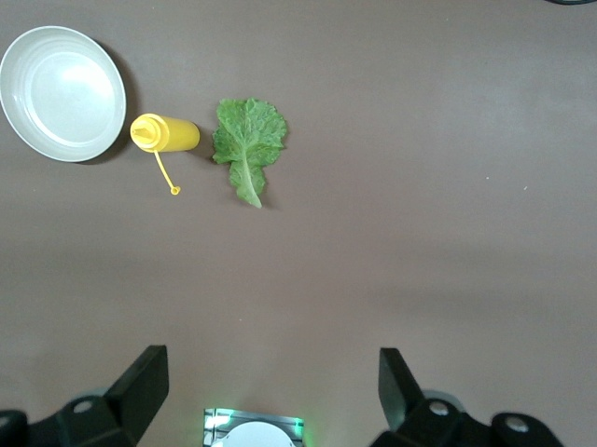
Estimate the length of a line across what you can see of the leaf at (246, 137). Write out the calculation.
Real size ≈ 13.6 cm
Edge pixels: (230, 182), (260, 101)
Size in the image = √((260 - 230)² + (182 - 101)²) = 86 px
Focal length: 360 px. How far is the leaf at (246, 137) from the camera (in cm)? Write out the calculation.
Depth = focal length · real size / size in the image = 360 · 13.6 / 86 = 56.9 cm
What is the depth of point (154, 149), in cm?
45.5
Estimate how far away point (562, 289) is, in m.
0.62
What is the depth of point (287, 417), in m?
0.71
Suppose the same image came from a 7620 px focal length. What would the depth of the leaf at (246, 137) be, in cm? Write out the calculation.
Depth = focal length · real size / size in the image = 7620 · 13.6 / 86 = 1205.0 cm
